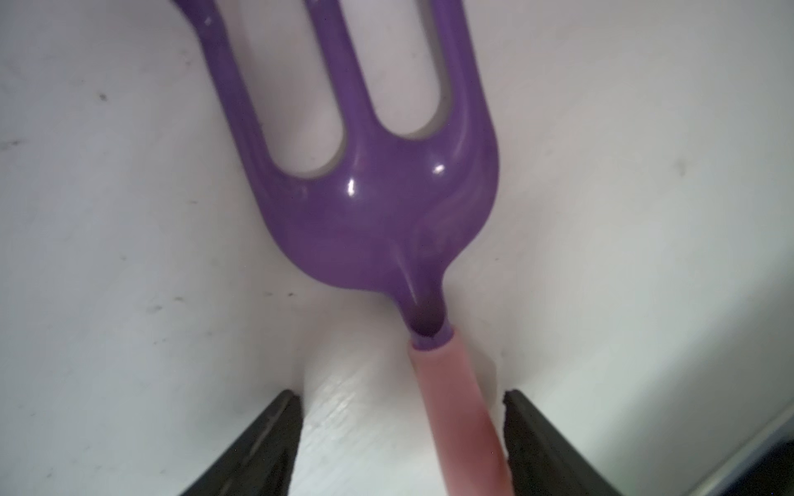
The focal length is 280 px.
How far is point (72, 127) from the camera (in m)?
0.072
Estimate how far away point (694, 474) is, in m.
0.121
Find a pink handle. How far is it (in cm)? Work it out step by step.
Location: (475, 470)
Edges: (431, 429), (488, 413)
Span in pixels = sqrt((488 - 431)^2 + (429 - 413)^2) = 59 px
Real span ≈ 1.8 cm
Depth = focal length * real span / span in pixels = 280 * 1.8 / 59 = 8.5 cm
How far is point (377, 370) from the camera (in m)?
0.097
